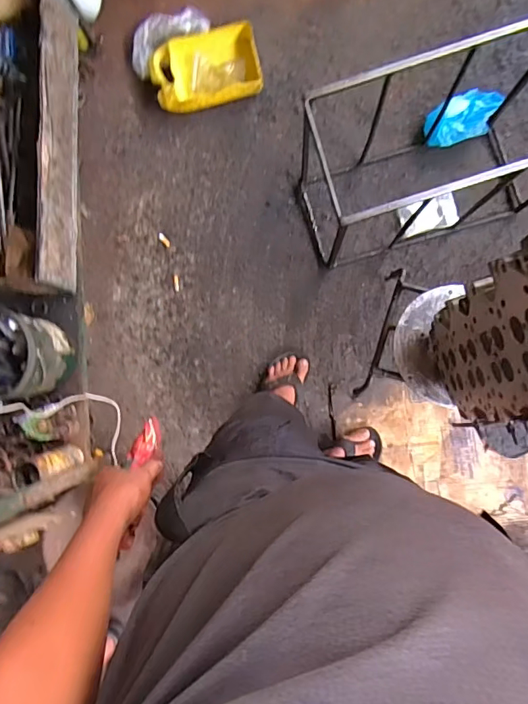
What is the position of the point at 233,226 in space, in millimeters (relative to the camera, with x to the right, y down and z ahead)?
(-84, -344, 1296)

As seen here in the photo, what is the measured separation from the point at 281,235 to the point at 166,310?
37.2cm

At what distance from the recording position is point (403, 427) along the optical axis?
3.991ft

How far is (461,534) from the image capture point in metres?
0.275

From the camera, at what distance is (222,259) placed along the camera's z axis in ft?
4.243

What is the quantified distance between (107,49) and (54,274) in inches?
29.27

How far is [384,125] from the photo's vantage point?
1263 mm

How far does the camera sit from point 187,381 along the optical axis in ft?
4.207

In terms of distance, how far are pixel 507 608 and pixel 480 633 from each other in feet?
0.091

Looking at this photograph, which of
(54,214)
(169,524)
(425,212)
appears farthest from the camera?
(425,212)

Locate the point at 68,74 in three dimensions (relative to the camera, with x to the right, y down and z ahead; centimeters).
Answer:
(-47.2, -66.9, 114.1)

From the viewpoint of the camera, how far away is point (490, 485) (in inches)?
46.82

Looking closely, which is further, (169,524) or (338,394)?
(338,394)

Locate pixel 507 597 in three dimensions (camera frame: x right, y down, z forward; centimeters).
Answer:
(12.4, 12.5, 24.0)

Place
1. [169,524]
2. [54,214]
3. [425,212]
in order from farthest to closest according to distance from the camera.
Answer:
[425,212], [54,214], [169,524]

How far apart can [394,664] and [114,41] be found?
160.1cm

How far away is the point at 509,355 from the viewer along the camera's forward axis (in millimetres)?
586

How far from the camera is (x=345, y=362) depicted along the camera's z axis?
1251 mm

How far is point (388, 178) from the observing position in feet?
4.132

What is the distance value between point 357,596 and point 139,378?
114.0cm

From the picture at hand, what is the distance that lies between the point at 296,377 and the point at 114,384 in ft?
1.652

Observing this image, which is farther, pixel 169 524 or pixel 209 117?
pixel 209 117

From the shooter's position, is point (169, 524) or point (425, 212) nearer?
point (169, 524)
